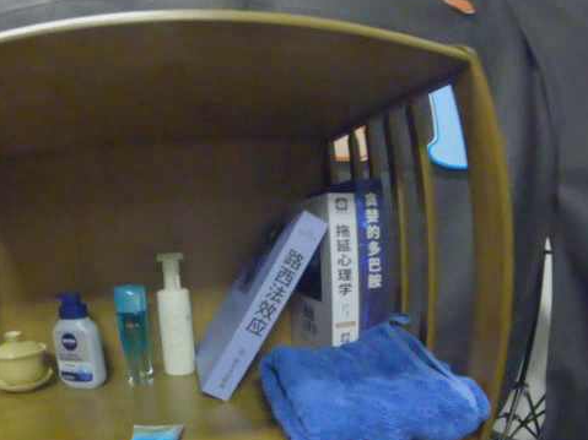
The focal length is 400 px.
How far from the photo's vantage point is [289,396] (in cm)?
30.5

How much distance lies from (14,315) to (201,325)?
11.39 inches

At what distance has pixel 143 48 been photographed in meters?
0.282

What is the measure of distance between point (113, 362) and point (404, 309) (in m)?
0.405

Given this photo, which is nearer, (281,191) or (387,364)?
(387,364)

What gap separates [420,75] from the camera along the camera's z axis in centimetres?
37.2

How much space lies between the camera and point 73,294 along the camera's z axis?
1.429 feet

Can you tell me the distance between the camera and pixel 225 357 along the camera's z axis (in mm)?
401

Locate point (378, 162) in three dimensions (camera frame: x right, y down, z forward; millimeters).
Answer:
(105, -85, 493)

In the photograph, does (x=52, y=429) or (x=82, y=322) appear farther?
(x=82, y=322)

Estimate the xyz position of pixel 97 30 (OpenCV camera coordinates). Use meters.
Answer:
(-0.130, -0.170, 0.238)

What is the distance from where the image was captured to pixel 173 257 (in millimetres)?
500

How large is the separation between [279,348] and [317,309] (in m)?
0.115

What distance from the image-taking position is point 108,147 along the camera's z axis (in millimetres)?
532

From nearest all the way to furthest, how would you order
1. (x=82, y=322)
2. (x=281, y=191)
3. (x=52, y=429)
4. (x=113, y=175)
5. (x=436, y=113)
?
(x=52, y=429) < (x=82, y=322) < (x=113, y=175) < (x=281, y=191) < (x=436, y=113)

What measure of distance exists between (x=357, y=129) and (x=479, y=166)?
0.251 metres

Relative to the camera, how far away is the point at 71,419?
326mm

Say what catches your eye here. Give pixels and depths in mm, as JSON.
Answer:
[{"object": "small lidded cup", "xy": [20, 359], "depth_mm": 380}, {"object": "folded blue towel", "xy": [367, 396], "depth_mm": 288}, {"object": "wooden cabinet", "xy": [146, 71], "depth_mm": 327}, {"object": "white pump bottle", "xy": [176, 316], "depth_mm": 492}, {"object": "blue cap", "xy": [70, 307], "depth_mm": 427}]
